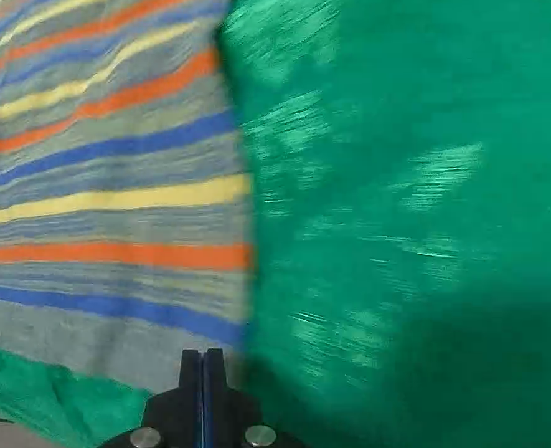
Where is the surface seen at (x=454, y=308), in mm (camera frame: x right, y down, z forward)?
(58, 25, 111)

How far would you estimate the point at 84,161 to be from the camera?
0.541 feet

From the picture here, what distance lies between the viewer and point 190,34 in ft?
0.53

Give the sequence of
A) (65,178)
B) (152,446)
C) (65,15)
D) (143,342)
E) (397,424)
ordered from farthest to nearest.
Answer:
(65,15) → (65,178) → (143,342) → (397,424) → (152,446)

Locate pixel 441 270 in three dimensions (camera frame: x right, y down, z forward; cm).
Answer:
(5.4, 1.3, 11.5)

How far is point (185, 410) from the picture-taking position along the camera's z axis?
8.4cm

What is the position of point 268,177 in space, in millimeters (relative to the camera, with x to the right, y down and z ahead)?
(-2, -17, 139)

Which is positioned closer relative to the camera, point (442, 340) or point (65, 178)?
point (442, 340)

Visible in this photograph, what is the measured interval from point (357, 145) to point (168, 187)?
0.07 m

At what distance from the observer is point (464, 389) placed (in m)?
0.11

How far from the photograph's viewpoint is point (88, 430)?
14.2cm

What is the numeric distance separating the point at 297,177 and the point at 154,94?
0.256 ft

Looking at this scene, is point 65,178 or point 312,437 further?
point 65,178

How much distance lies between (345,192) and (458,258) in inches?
1.71

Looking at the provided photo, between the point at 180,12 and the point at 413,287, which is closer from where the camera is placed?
the point at 413,287

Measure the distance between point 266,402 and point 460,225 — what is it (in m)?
0.09

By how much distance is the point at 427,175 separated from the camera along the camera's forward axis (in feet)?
0.40

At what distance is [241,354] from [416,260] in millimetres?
67

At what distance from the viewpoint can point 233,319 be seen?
131mm

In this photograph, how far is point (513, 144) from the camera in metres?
0.11

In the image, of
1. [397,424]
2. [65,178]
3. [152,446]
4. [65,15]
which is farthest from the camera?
[65,15]

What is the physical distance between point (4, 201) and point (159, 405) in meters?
0.17

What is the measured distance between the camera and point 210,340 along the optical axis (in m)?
0.13
